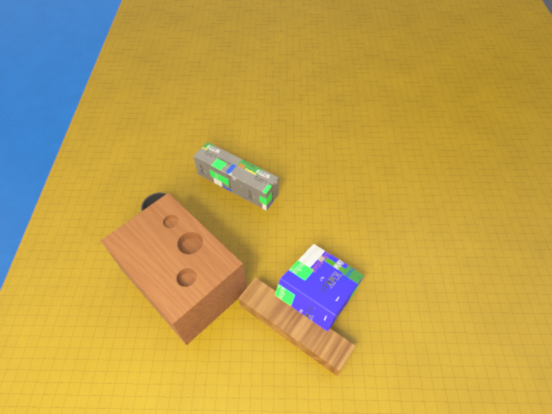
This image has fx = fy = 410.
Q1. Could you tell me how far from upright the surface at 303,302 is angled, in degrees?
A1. 20 deg.

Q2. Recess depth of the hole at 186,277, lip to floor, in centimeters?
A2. 1.1 centimetres.

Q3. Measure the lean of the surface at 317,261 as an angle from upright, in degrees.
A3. 70 deg.

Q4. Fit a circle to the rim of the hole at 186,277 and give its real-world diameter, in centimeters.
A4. 2.1 centimetres.

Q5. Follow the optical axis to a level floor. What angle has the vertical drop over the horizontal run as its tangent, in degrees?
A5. 56 deg.

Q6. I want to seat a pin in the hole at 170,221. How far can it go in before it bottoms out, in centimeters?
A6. 0.6 centimetres.

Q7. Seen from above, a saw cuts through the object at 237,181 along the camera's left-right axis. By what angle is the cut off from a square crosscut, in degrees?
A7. 58 deg.

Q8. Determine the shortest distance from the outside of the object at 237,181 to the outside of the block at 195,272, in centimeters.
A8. 8.0 centimetres.

